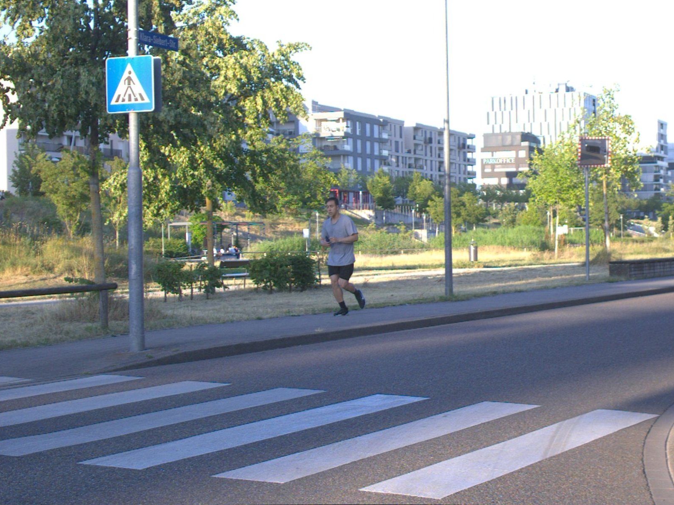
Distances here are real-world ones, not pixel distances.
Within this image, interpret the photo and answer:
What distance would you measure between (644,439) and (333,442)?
2.23 metres

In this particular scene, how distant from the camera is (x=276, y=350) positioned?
1670cm

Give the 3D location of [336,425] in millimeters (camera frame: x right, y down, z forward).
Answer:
(-4, 1303, 10962)

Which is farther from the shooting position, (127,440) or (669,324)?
(669,324)

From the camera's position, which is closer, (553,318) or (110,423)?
(110,423)

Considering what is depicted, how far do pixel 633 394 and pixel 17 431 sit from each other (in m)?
5.45

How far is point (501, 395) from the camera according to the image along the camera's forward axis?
41.5 feet

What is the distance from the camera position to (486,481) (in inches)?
336

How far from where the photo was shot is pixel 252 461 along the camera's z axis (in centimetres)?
926

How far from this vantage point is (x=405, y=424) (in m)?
10.9

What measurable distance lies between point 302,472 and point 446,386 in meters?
4.70

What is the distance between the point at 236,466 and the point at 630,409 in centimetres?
413

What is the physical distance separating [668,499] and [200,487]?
106 inches

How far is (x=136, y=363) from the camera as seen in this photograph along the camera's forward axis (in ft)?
48.7

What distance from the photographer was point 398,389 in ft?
43.1

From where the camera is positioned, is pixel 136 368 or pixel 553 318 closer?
pixel 136 368

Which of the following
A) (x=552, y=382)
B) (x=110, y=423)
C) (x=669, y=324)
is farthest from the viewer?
(x=669, y=324)

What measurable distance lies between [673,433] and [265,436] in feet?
9.89

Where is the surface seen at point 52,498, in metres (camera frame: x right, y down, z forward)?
(-1.61, 1.39, 8.20)

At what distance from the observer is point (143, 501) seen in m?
8.08

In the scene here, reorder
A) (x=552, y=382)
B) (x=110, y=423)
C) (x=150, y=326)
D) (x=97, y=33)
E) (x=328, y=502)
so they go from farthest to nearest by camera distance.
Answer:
1. (x=97, y=33)
2. (x=150, y=326)
3. (x=552, y=382)
4. (x=110, y=423)
5. (x=328, y=502)

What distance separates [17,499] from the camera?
8006 millimetres

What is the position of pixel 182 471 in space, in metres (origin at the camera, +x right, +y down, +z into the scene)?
(-0.95, 1.34, 8.91)
